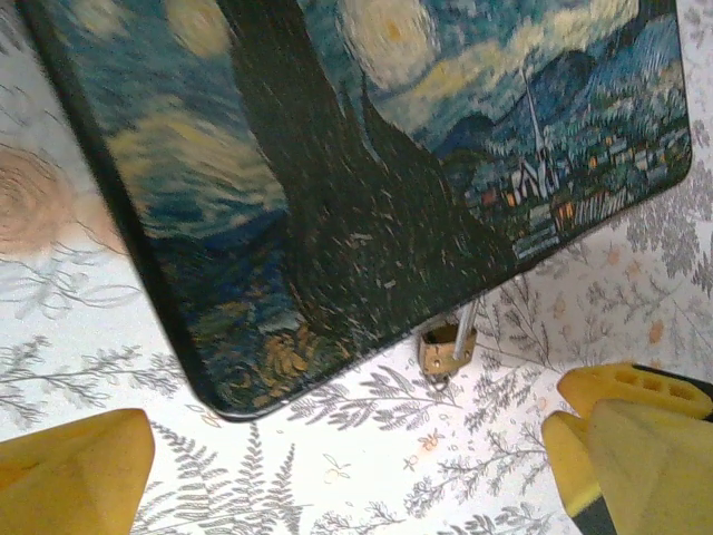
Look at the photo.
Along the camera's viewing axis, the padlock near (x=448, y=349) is 23.1 cm out.
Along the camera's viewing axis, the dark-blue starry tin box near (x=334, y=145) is 12.2 cm out.
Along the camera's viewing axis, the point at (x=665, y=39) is 18.8 cm out.
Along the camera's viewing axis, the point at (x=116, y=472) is 8.2 cm out.
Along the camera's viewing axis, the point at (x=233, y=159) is 10.9 cm out.
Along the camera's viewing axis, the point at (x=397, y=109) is 13.0 cm out.
